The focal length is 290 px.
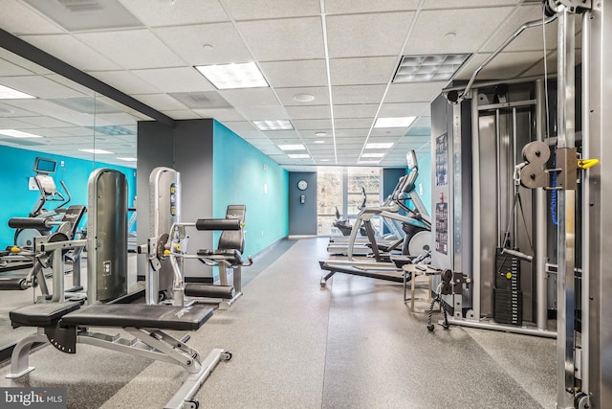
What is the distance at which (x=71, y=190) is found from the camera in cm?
360

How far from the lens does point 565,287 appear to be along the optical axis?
1.38m

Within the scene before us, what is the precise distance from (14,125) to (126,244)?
1.86m

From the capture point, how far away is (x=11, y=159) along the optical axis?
290cm

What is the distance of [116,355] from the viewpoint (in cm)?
229

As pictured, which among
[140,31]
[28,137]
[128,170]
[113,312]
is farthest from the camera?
[128,170]

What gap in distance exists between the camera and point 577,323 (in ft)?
4.94

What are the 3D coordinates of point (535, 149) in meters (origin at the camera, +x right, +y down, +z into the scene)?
(1.13, -0.27, 1.45)

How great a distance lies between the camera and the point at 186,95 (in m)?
3.51

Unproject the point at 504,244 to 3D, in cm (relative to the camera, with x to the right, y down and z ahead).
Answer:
(176, 36, 259)

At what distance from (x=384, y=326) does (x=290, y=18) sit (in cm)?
276

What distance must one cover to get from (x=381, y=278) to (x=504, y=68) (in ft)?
9.49

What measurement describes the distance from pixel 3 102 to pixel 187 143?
198 cm

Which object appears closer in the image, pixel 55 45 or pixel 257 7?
pixel 257 7

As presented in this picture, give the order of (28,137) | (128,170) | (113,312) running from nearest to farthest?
(113,312), (28,137), (128,170)

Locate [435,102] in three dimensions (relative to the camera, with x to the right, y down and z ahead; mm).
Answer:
(1559, -1231, 3521)

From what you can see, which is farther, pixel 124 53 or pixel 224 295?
pixel 224 295

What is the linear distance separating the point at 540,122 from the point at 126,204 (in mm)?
4405

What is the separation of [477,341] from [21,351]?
11.3 feet

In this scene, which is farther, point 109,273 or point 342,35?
point 109,273

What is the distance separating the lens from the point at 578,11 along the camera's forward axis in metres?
1.39

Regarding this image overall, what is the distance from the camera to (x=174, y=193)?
319cm

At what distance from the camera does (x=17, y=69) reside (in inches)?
101
